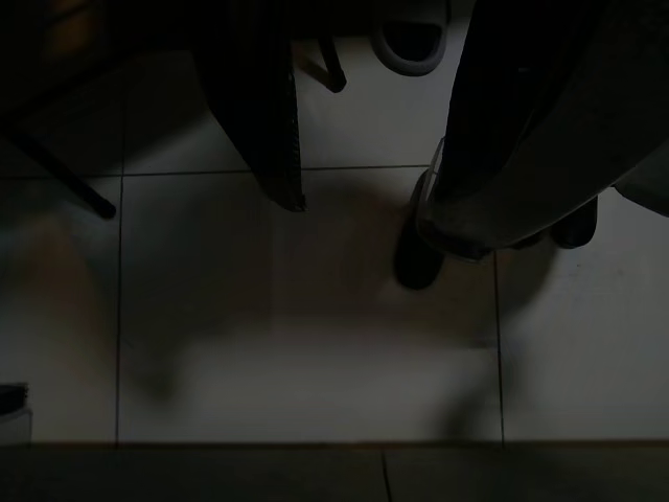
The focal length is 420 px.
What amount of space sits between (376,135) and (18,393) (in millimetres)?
617

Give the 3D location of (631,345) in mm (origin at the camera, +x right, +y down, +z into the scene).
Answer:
(413, 122, 569)

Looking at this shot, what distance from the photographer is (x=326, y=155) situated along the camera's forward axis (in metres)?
0.588

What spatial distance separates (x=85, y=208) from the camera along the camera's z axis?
1.960ft

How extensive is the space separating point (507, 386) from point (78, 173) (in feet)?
2.250

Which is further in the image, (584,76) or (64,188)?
(64,188)

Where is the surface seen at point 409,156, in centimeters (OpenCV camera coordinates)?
(10.6, -14.5, 58.9)

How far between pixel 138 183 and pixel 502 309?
551 mm

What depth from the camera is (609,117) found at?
168 mm

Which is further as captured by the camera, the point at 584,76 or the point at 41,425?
the point at 41,425

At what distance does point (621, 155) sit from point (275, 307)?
0.465 metres

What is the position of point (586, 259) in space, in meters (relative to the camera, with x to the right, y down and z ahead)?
(0.356, 0.002, 0.579)

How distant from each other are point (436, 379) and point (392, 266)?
16.6 cm

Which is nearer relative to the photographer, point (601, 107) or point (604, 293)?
point (601, 107)

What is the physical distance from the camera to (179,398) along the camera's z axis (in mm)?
579

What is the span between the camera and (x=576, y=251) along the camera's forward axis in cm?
58.0

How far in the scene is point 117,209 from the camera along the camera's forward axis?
59.7 centimetres

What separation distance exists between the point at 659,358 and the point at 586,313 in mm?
117

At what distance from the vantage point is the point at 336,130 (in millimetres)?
590

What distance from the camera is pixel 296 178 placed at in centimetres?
9.0

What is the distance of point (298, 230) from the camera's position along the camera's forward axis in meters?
0.583
